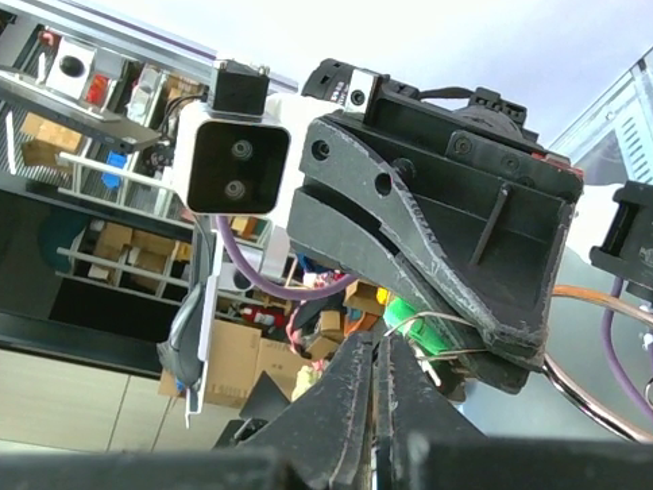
### Which one is closer up, the point at column 394, row 20 or the point at column 248, row 215?
(a) the point at column 248, row 215 (b) the point at column 394, row 20
a

### Which one is closer up, the point at column 142, row 357 or the point at column 228, row 69?
(a) the point at column 228, row 69 (b) the point at column 142, row 357
a

### Which one is closer up, the point at column 373, row 31 or the point at column 45, row 435?
(a) the point at column 45, row 435 (b) the point at column 373, row 31
b

